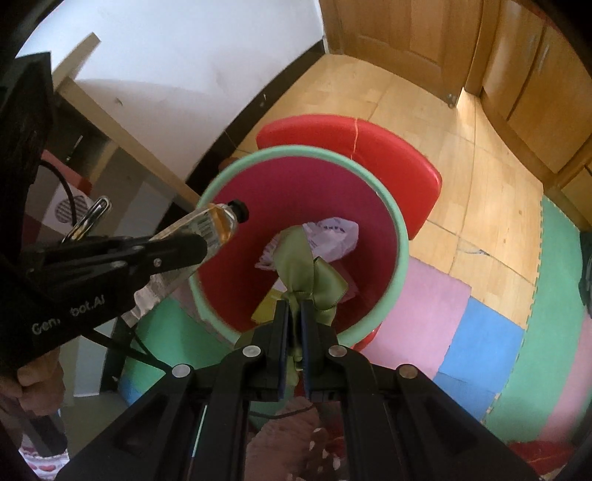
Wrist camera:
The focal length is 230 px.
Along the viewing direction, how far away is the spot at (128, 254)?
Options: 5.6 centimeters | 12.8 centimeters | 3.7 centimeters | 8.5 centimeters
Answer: 8.5 centimeters
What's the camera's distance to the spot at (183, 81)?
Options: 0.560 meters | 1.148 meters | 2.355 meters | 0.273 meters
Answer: 0.560 meters
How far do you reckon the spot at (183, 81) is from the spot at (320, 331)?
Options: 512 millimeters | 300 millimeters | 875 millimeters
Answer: 875 millimeters
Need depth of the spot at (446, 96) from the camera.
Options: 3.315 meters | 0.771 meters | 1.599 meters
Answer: 0.771 meters
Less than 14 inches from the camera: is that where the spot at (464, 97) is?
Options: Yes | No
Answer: No
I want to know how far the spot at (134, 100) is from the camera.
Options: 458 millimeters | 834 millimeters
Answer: 458 millimeters
